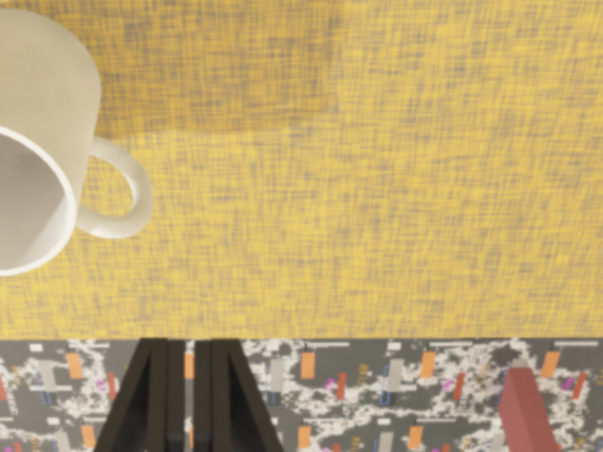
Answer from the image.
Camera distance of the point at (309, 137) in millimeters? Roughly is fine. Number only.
467

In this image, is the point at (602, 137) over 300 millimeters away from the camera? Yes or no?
yes

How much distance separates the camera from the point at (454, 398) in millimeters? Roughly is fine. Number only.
1839

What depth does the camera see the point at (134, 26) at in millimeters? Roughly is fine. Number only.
419

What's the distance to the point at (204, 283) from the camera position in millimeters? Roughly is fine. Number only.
531

